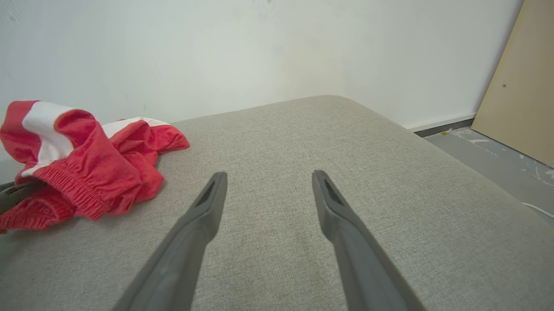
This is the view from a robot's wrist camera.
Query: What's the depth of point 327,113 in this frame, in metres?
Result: 0.403
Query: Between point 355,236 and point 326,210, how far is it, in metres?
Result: 0.016
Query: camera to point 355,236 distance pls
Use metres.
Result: 0.073
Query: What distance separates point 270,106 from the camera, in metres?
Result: 0.470
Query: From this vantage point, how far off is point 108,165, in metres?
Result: 0.197
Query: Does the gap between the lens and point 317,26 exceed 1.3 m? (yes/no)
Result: no
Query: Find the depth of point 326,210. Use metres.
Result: 0.086
